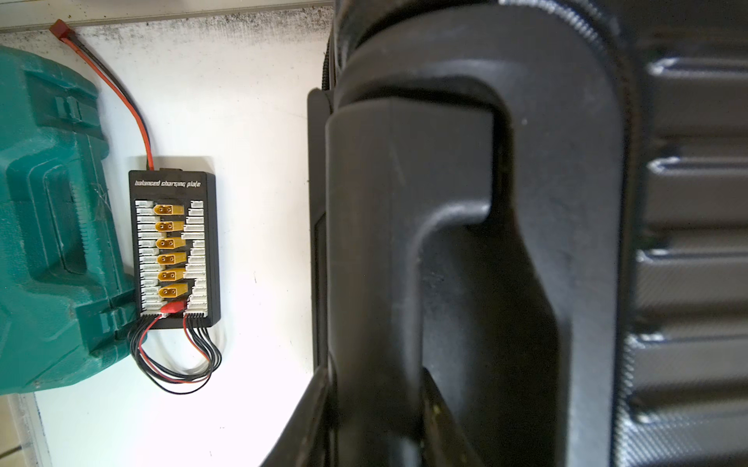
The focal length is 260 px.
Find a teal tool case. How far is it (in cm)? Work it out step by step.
Location: (66, 284)
Endpoints: (67, 68), (67, 385)
Apparent size = 385 − 68 = 317 px
True size ≈ 23.7 cm
Depth = focal length × true size / apparent size = 260 × 23.7 / 317 = 19.4 cm
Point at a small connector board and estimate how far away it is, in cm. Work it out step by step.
Location: (172, 197)
Endpoints: (171, 169), (178, 327)
Apparent size = √((178 − 171)² + (327 − 169)²) = 158 px
True size ≈ 13.7 cm
Depth = focal length × true size / apparent size = 260 × 13.7 / 158 = 22.5 cm
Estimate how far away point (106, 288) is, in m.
0.218
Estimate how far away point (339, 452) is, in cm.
7.2
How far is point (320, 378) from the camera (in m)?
0.084
